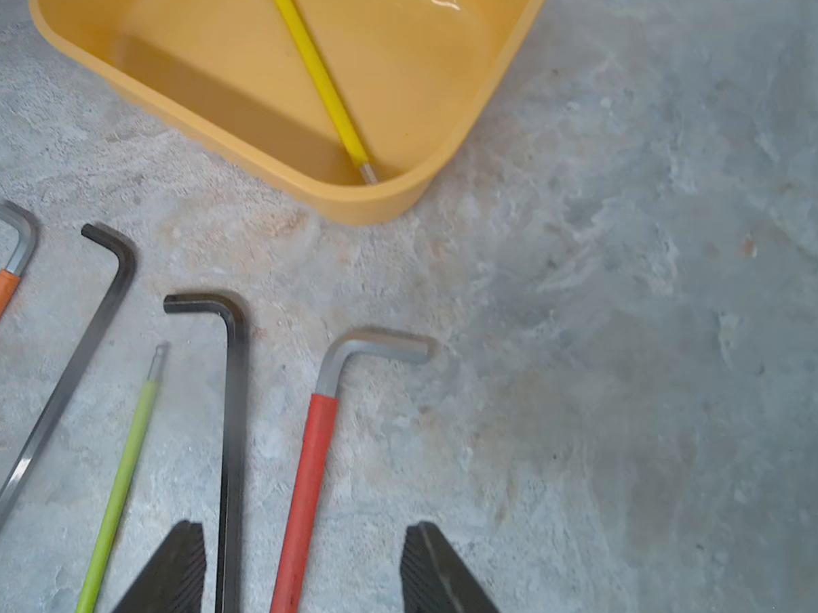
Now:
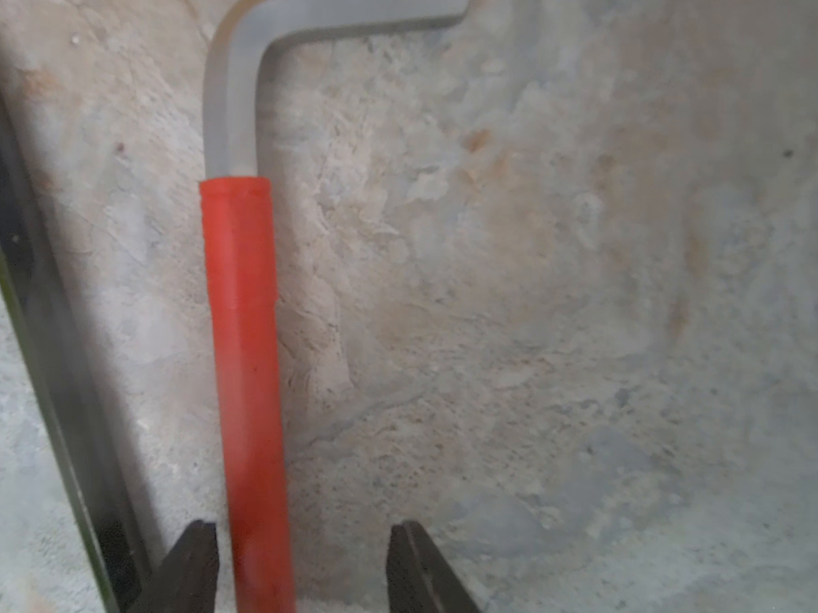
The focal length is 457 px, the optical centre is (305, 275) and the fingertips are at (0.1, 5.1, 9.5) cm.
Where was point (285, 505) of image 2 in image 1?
[309, 540]
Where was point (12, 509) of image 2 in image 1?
[187, 504]
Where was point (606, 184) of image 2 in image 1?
[476, 445]
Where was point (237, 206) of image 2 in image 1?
[324, 407]
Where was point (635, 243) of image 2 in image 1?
[485, 474]
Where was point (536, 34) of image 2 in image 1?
[455, 376]
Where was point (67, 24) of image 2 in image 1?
[278, 316]
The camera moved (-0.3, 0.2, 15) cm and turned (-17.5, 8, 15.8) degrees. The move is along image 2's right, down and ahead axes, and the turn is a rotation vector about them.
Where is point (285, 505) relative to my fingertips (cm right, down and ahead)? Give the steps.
Match in image 1: (309, 540)
Lens distortion: small, but non-square pixels can throw off triangulation
Depth ≈ 9.7 cm
Right of the camera ≈ -0.4 cm
Down from the camera ≈ 4.6 cm
From the fingertips = (right, down, depth) - fingertips = (-0.4, 4.6, 9.7) - (0.1, 5.1, 9.5) = (-0.5, -0.5, 0.2) cm
Is that point where the fingertips would close? yes
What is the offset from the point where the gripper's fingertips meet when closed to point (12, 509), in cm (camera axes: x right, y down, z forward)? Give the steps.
Match in image 1: (187, 504)
Lens distortion: small
Without the rotation = (187, 504) rotated by (17.5, -8, -15.8) degrees = (178, 384)
Shift in x = 178 - 12 = 166 px
Pixels from centre = 178 - 305 = -127 px
Depth = (focal length × move right - pixels from centre × move ahead) / shift = (457 × (-0.3) - (-127) × 15) / 166 = (-137.1 - (-1905)) / 166 = 1767.9 / 166 = 10.7 cm
Right of the camera ≈ -6.9 cm
Down from the camera ≈ 5.0 cm
From the fingertips = (right, down, depth) - fingertips = (-6.9, 5.0, 10.7) - (0.1, 5.1, 9.5) = (-7.0, -0.1, 1.2) cm
Is that point where the fingertips would close? no
